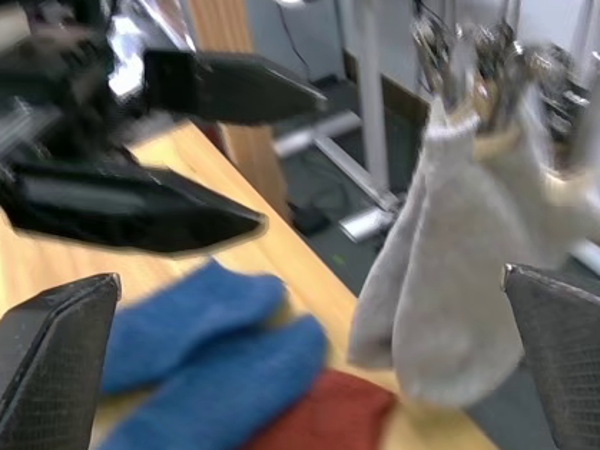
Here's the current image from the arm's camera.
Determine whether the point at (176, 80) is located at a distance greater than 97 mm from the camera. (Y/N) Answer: Y
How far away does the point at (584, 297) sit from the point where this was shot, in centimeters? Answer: 8.2 cm
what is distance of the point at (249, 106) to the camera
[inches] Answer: 8.3 in
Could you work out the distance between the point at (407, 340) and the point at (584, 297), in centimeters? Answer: 20.0 cm
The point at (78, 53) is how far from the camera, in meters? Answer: 0.174 m
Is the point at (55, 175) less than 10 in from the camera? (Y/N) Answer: Y
